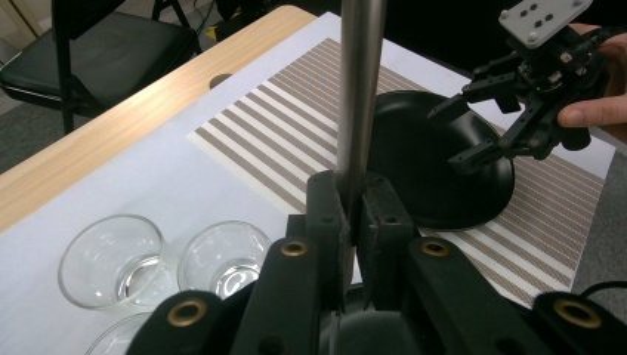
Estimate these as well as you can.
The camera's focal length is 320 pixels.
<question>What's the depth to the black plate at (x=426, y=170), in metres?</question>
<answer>Approx. 0.399 m</answer>
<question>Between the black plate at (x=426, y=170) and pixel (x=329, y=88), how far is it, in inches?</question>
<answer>Approx. 7.5 in</answer>
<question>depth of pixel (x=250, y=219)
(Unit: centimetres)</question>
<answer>Approx. 35.5 cm</answer>
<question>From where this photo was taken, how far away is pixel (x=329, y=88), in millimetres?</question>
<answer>Approx. 479 mm</answer>
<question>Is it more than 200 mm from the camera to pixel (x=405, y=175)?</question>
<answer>Yep</answer>
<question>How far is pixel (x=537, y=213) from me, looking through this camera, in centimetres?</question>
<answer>Approx. 38.1 cm</answer>
